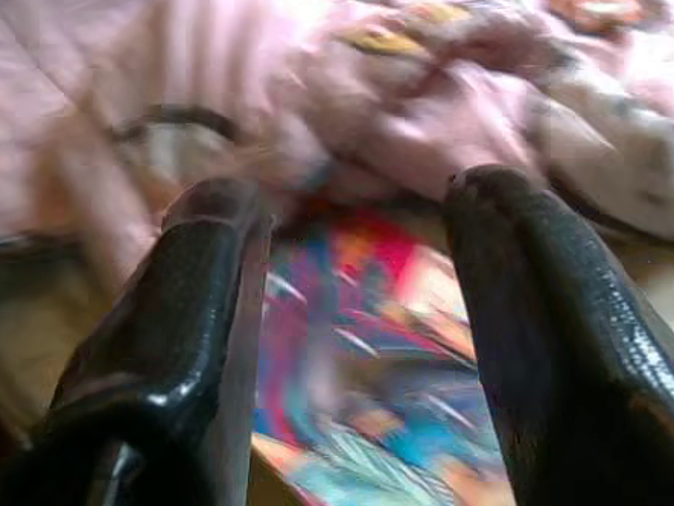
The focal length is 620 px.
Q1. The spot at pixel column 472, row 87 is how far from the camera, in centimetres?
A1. 35.3 cm

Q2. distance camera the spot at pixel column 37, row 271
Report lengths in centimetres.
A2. 38.2 cm

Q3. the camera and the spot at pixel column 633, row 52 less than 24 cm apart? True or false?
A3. False

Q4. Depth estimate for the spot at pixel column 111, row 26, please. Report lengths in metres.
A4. 0.526 m

